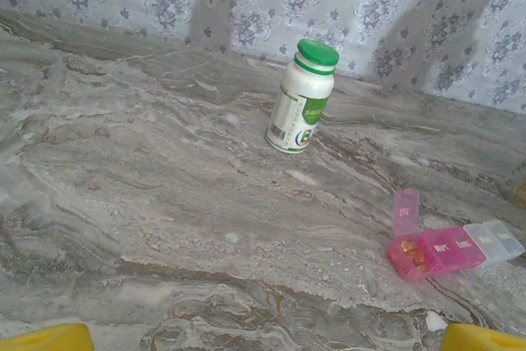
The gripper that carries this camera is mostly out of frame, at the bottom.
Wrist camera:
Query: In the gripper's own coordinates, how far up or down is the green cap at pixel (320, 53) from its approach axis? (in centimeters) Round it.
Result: up 7
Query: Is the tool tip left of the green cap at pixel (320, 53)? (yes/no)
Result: yes
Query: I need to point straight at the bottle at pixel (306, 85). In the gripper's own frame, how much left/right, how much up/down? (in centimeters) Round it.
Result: right 4 and up 4
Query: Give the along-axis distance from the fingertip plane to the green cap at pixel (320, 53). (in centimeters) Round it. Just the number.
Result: 28
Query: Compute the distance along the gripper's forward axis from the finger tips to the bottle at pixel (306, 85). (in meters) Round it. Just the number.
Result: 0.28
